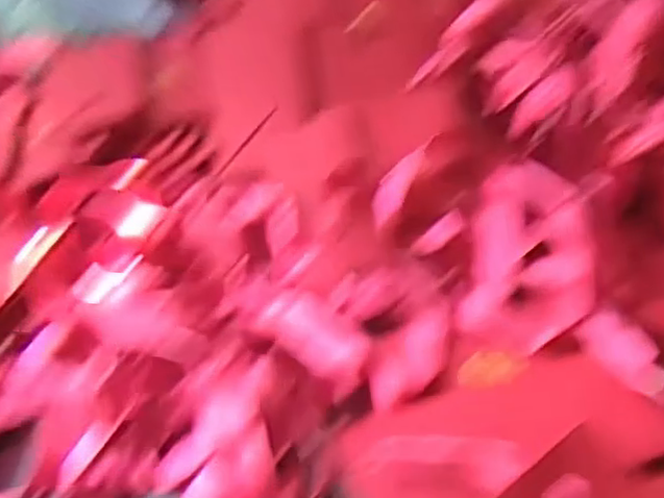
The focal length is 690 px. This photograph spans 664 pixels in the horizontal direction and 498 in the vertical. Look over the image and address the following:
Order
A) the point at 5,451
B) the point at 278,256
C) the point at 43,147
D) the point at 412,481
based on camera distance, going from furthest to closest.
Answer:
the point at 43,147 → the point at 278,256 → the point at 5,451 → the point at 412,481

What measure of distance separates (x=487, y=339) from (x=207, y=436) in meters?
0.163

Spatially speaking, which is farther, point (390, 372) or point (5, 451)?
point (5, 451)

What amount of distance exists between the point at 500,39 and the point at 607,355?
0.266 meters

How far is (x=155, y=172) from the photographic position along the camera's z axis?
536mm

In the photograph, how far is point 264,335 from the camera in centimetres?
39.1

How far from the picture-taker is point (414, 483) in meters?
0.308

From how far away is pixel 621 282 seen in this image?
37.9cm

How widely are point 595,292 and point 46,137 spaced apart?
429mm

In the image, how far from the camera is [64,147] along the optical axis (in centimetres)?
57.5

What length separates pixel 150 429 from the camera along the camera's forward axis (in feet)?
1.239

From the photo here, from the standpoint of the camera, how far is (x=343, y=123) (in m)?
0.497

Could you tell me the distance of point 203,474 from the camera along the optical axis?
0.360m

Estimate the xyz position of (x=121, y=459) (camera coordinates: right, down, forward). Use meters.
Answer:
(-0.111, 0.117, 0.382)

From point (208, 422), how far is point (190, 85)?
1.006 feet

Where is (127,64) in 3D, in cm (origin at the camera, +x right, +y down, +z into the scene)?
(-16.0, -14.5, 62.3)

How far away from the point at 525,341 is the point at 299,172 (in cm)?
19.2

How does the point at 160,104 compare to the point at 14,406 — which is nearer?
the point at 14,406

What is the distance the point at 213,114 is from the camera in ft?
1.836

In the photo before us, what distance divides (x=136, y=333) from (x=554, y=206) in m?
0.265

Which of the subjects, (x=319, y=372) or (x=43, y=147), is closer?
(x=319, y=372)

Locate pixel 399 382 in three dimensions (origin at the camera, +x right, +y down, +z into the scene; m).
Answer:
(0.037, 0.072, 0.358)

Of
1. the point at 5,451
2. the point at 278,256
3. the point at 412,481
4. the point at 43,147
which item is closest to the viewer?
the point at 412,481
